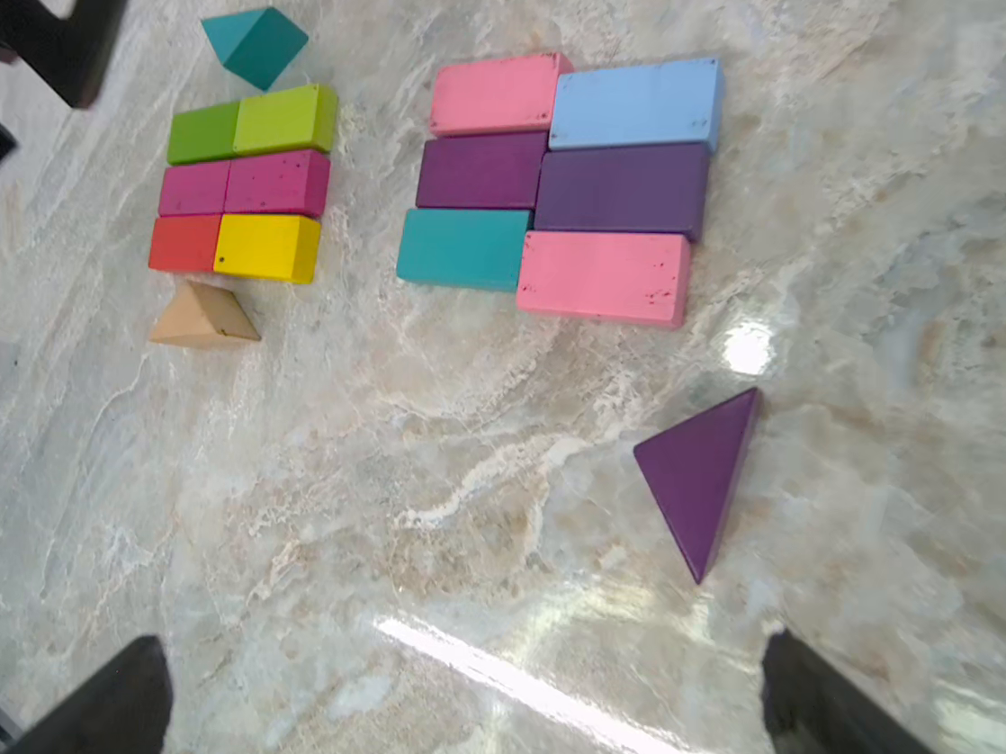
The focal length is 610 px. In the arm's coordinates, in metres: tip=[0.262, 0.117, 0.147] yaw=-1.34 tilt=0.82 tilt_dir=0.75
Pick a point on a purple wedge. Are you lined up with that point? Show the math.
Purple wedge: at (700, 473)
Going straight down, the gripper lands at: (663, 560)
Gap right in the picture ≈ 0.019 m
Gap up in the picture ≈ 0.027 m
Picture right, in the arm's axes = (cos(yaw), sin(yaw)) = (cos(-1.34), sin(-1.34)) = (0.229, -0.973)
Picture up, in the arm's axes = (-sin(yaw), cos(yaw)) = (0.973, 0.229)
Move = gap right · picture right + gap up · picture up = 0.019 · (0.229, -0.973) + 0.027 · (0.973, 0.229) = (0.031, -0.012) m
Target = tip + move = (0.262, 0.117) + (0.031, -0.012) = (0.293, 0.105) m
Distance to move = √(0.031² + (-0.012)²) = 0.033 m
Lined up (within 0.02 m)? 0.033 ≥ 0.02, so no
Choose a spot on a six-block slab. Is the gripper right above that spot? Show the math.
Six-block slab: at (583, 184)
Going straight down, the gripper lands at: (663, 560)
Gap right in the picture ≈ -0.018 m
Gap up in the picture ≈ 0.129 m
Picture right, in the arm's axes = (cos(yaw), sin(yaw)) = (cos(-1.34), sin(-1.34)) = (0.229, -0.973)
Picture up, in the arm's axes = (-sin(yaw), cos(yaw)) = (0.973, 0.229)
Move = gap right · picture right + gap up · picture up = -0.018 · (0.229, -0.973) + 0.129 · (0.973, 0.229) = (0.121, 0.047) m
Target = tip + move = (0.262, 0.117) + (0.121, 0.047) = (0.383, 0.164) m
Distance to move = √(0.121² + 0.047²) = 0.130 m
Lined up (within 0.02 m)? 0.130 ≥ 0.02, so no
